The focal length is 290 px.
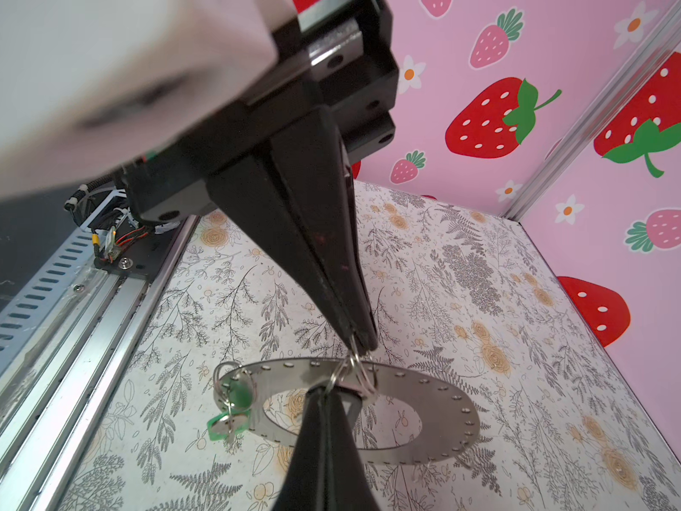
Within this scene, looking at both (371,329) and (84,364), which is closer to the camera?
(371,329)

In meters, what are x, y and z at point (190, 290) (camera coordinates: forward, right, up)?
(0.358, -0.194, -0.041)

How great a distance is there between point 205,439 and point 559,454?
41.5 cm

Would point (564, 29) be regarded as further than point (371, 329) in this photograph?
Yes

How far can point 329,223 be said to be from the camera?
3.68 inches

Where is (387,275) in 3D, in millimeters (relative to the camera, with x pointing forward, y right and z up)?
(485, 78, -31)

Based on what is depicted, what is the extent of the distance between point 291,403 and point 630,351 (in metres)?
0.590

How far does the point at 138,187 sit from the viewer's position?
9.2 cm

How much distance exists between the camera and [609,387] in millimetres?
474

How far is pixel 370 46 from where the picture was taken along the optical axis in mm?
98

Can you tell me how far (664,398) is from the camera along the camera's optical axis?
1.557 feet

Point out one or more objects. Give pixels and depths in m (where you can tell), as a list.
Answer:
- keyring (430,400)
- green key (231,420)
- metal rail (67,310): 0.296 m

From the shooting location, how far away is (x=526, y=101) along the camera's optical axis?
61.3 centimetres

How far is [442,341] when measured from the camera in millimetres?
430

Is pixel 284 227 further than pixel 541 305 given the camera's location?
No

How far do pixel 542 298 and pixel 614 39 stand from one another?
46.4 centimetres

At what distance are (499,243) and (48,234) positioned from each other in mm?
787

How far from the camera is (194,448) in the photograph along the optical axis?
260 mm
